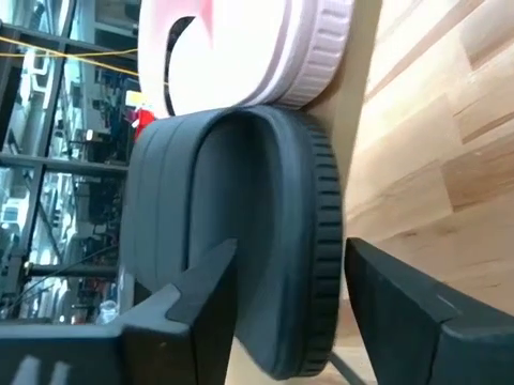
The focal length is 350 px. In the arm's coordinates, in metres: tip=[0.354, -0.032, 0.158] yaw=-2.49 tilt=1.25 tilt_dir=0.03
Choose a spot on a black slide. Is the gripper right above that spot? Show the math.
Black slide: at (203, 176)
Going straight down, the gripper lands at: (297, 252)
Offset right in the picture ≈ -0.030 m
Offset up in the picture ≈ 0.029 m
Picture right, in the arm's axes = (cos(yaw), sin(yaw)) = (cos(-2.49), sin(-2.49)) = (-0.795, -0.606)
Picture up, in the arm's axes = (-sin(yaw), cos(yaw)) = (0.606, -0.795)
Move = offset right × picture right + offset up × picture up = -0.030 × (-0.795, -0.606) + 0.029 × (0.606, -0.795) = (0.041, -0.005) m
New position = tip + move = (0.354, -0.032) + (0.041, -0.005) = (0.395, -0.037) m
Length of the move = √(0.041² + (-0.005)²) = 0.041 m
Lined up (within 0.02 m)? 0.041 ≥ 0.02, so no
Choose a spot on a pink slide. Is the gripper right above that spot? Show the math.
Pink slide: at (260, 47)
Going straight down, the gripper lands at: (297, 252)
Offset right in the picture ≈ -0.003 m
Offset up in the picture ≈ 0.072 m
Picture right, in the arm's axes = (cos(yaw), sin(yaw)) = (cos(-2.49), sin(-2.49)) = (-0.795, -0.606)
Picture up, in the arm's axes = (-sin(yaw), cos(yaw)) = (0.606, -0.795)
Move = offset right × picture right + offset up × picture up = -0.003 × (-0.795, -0.606) + 0.072 × (0.606, -0.795) = (0.046, -0.055) m
New position = tip + move = (0.354, -0.032) + (0.046, -0.055) = (0.400, -0.087) m
Length of the move = √(0.046² + (-0.055)²) = 0.072 m
Lined up (within 0.02 m)? 0.072 ≥ 0.02, so no
